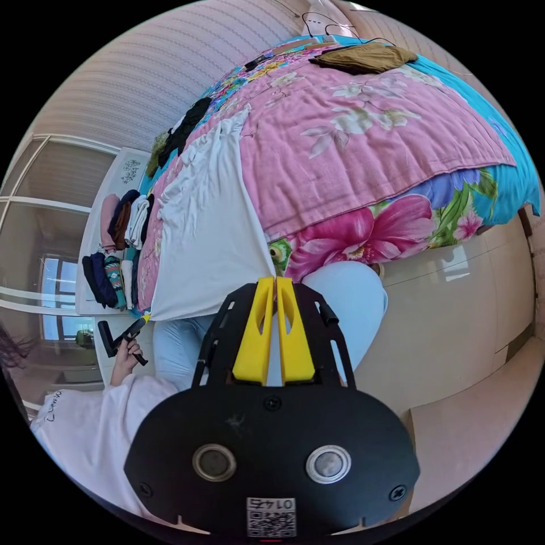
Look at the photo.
Input: Please compare the spot at (243, 402) and the spot at (288, 234) and say which is nearer to the camera.
Output: The closer one is the spot at (243, 402).
Input: Farther one, the spot at (346, 247) or the spot at (183, 181)?
Output: The spot at (183, 181) sits farther back.
Input: how far away is the spot at (314, 163) from the camera in this shot
I need it in mm.
Output: About 198 millimeters from the camera.
Input: Depth of the spot at (216, 191) from the viewer in mm?
Output: Around 328 millimeters.
Input: Distance from camera to the spot at (352, 298): does it exceed 400 millimeters?
Output: Nope.
Input: Please determine how far apart the spot at (183, 181) and the spot at (288, 234) are. I need it in mm.
Output: They're about 534 millimeters apart.
